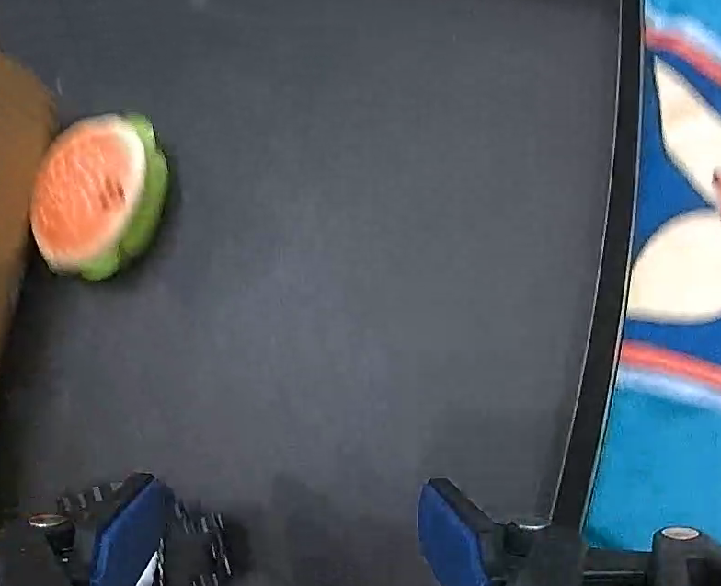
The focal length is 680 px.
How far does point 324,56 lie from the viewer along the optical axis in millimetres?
273

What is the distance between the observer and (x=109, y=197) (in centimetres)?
23.6

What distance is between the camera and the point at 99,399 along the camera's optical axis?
24.8cm

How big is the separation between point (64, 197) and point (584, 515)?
0.212m

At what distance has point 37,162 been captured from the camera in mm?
244

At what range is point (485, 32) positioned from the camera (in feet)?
0.875

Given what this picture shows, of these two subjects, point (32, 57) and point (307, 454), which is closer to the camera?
point (307, 454)

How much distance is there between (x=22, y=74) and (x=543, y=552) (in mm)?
240

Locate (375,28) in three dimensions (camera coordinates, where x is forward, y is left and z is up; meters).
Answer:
(0.273, -0.008, 0.111)

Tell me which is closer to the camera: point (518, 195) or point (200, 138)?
point (518, 195)

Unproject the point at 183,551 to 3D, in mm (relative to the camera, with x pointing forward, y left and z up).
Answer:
(218, 60, -89)

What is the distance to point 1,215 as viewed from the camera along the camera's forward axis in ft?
0.749

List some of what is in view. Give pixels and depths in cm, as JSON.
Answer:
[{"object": "watermelon-slice toy", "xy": [100, 197], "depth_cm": 23.7}, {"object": "black tray", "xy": [362, 316], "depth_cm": 24.5}]

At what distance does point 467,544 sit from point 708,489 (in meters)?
0.161

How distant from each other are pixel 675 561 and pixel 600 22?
0.795 ft

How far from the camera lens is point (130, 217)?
0.779ft

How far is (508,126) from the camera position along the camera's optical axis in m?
0.256
